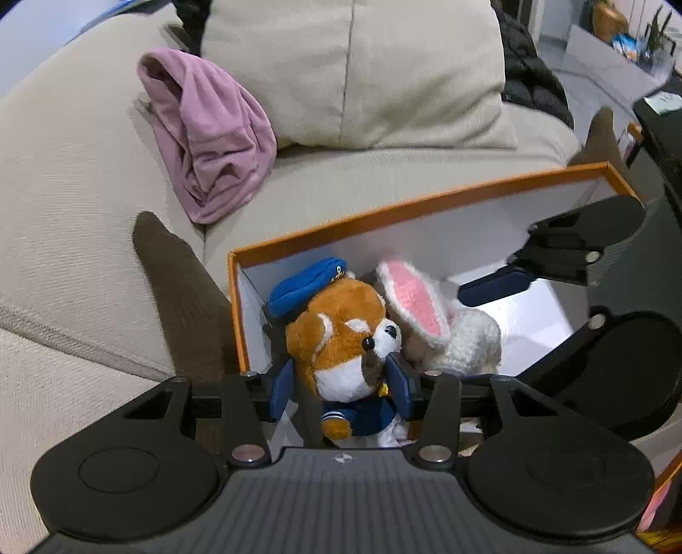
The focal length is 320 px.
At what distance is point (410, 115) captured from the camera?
0.319 meters

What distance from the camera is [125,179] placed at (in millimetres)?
238

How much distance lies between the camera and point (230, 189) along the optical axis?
31.4cm

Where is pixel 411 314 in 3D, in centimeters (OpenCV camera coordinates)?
(3.8, 1.5, 17.0)

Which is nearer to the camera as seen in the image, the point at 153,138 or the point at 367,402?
the point at 367,402

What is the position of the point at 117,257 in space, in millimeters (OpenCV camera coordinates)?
(-182, -24, 215)

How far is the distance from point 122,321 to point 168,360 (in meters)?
0.055

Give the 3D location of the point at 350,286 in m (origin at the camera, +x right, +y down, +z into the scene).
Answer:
(0.005, 0.000, 0.154)

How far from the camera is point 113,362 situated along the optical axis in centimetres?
19.1

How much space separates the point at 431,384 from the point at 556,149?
0.438 metres

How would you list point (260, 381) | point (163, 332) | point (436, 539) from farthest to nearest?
point (163, 332), point (260, 381), point (436, 539)

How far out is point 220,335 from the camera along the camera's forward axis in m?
0.231

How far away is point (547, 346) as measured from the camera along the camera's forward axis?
22.4 centimetres

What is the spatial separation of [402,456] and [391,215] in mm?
129

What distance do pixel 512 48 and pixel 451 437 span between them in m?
0.608

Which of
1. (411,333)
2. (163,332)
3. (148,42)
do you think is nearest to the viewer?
(411,333)

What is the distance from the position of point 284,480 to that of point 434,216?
16.0cm

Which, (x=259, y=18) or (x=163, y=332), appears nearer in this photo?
(x=163, y=332)

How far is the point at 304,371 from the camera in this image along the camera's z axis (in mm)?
145

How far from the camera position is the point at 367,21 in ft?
0.912

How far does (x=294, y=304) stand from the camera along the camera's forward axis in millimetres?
170

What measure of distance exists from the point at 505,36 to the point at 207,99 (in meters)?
0.506
